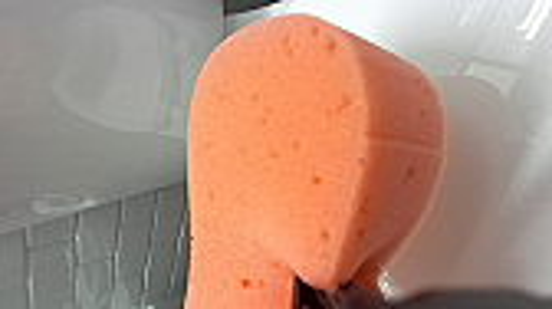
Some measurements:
What's the depth of the point at <139, 162> in this frame, in cm? Round it. Answer: 39 centimeters
Measured from the camera, is the point at <64, 284> farther than the point at <188, 24>? (yes/no) Answer: Yes
Estimate how far from the lens the point at <123, 37> is. Answer in cm. Round it. Answer: 31 centimeters
What's the z-distance of the point at <146, 212> from the camera, in cm? Round it. Answer: 68 centimeters
Need depth of the point at <123, 241> from the camera. Answer in cm. Round it. Answer: 67 centimeters
What's the distance from my viewpoint to the point at <50, 41>, in cm? Round it. Answer: 28 centimeters
Please give distance of the point at <139, 162> from the point at <50, 41>. Answer in cm. Round it. Answer: 17 centimeters
